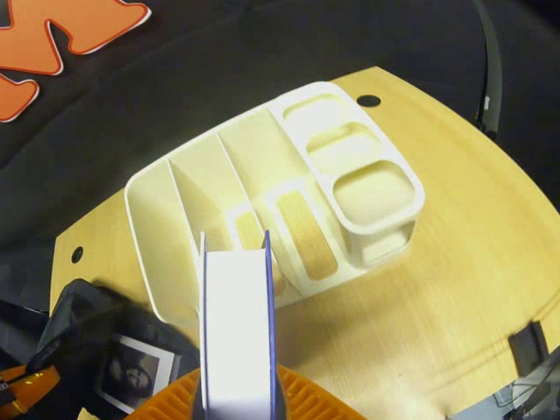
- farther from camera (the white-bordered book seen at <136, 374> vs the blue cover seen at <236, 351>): white-bordered book
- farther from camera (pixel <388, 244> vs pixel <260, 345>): pixel <388, 244>
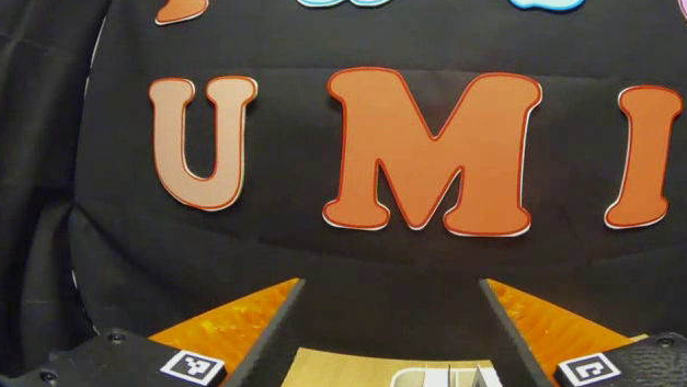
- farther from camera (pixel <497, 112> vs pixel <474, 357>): pixel <474, 357>
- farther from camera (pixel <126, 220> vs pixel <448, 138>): pixel <126, 220>
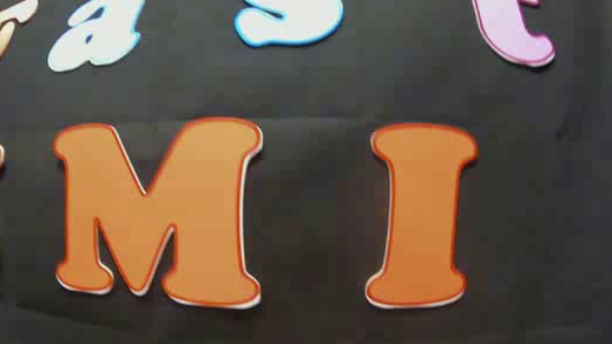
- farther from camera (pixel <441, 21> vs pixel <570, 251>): pixel <441, 21>
